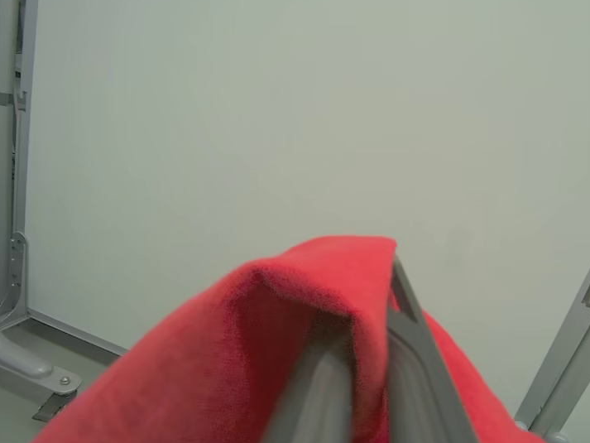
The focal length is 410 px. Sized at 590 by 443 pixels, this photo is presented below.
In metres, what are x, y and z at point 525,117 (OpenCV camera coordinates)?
(0.315, -0.143, 0.518)

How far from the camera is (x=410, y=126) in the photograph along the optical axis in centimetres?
57.1

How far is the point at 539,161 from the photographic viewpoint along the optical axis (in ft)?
1.720

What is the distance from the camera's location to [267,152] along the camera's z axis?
0.649m

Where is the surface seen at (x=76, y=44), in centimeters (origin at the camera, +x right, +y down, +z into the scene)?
(-35.1, -28.8, 70.8)

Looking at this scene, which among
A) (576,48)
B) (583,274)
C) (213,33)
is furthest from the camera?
(213,33)

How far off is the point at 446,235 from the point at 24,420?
774mm

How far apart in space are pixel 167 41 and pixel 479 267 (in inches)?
23.28

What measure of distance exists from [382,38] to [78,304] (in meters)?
0.743

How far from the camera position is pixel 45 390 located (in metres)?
0.769

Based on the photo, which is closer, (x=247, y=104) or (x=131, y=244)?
(x=247, y=104)

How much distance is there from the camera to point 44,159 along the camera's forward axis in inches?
31.07

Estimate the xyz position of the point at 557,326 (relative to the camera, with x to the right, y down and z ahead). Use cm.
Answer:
(40.0, 16.2, 56.6)

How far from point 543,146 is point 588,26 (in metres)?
0.159

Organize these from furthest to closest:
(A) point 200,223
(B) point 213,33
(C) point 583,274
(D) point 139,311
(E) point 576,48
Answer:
1. (D) point 139,311
2. (A) point 200,223
3. (B) point 213,33
4. (C) point 583,274
5. (E) point 576,48

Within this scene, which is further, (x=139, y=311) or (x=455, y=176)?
(x=139, y=311)

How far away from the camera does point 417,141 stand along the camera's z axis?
1.880ft

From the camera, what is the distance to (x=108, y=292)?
2.686 feet

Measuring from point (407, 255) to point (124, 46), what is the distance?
555mm

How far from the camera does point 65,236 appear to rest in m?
0.818

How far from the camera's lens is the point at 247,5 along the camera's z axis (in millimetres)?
605

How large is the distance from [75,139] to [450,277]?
67.5 centimetres

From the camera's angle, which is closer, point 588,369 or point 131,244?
point 588,369
